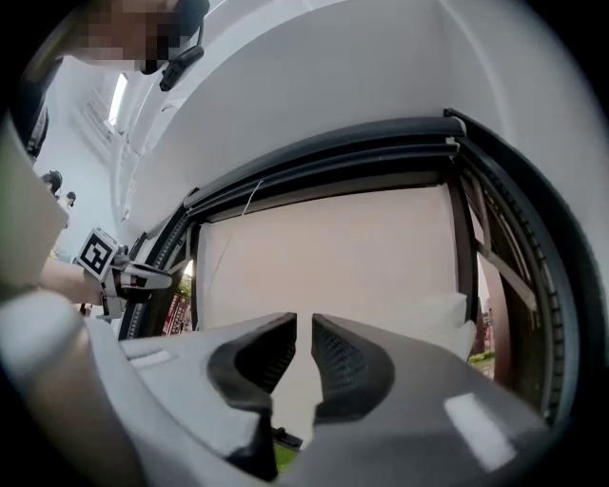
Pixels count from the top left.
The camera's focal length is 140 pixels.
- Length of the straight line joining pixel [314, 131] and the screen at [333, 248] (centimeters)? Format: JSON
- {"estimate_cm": 30}
